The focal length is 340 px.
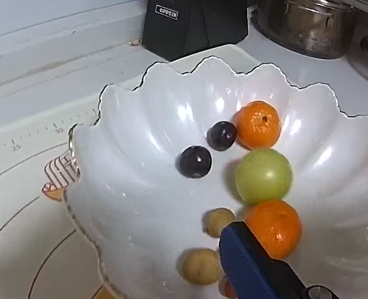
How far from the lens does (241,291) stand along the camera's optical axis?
0.099 metres

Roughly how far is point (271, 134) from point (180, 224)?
0.418 feet

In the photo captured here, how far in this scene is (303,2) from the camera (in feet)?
1.655

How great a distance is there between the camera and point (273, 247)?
232mm

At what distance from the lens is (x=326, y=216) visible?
290 mm

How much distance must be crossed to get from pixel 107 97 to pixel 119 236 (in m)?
0.119

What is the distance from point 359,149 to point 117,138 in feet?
0.762

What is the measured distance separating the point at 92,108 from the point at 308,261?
278mm

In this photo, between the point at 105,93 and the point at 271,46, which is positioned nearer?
the point at 105,93

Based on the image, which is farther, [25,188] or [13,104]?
[13,104]

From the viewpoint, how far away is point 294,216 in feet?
0.787

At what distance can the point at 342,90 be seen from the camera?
0.493 m

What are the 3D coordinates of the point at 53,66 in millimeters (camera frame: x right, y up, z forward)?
(-179, 117, 438)

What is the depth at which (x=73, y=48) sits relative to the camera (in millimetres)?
448

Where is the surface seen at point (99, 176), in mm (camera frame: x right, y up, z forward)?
(-63, -21, 251)

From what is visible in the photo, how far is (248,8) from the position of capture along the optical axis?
0.620 metres

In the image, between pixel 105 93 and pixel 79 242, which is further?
pixel 105 93
